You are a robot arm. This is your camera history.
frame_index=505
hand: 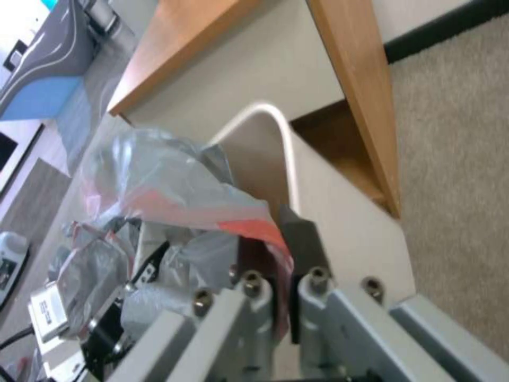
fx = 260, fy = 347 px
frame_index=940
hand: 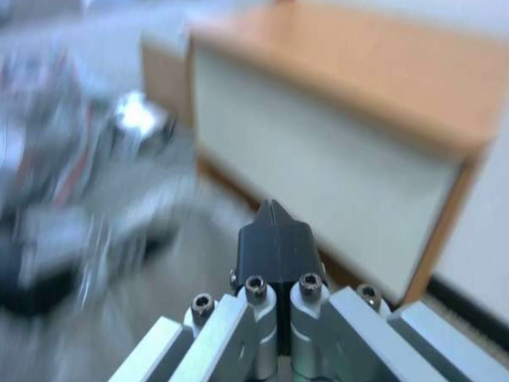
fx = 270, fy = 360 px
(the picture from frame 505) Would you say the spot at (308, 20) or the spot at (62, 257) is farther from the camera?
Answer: The spot at (62, 257) is more distant.
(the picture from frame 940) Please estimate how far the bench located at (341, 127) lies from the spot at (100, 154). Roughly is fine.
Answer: Straight line: 87 cm.
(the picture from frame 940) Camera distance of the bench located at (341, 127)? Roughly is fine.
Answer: 31 cm from the camera.
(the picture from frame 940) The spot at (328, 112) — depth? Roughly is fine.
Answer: The depth is 31 cm.
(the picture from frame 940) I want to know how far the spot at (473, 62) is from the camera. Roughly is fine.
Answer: Around 35 cm.
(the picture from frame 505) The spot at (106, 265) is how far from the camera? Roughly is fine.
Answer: About 98 cm.
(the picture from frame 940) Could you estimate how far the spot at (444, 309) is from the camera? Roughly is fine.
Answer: Roughly 65 cm.
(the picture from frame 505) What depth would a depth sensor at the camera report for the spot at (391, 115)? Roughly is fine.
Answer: It's roughly 59 cm from the lens.
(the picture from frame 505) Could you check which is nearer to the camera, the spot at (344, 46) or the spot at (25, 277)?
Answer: Closer: the spot at (344, 46)
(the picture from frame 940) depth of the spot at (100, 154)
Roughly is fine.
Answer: Estimated at 91 cm.
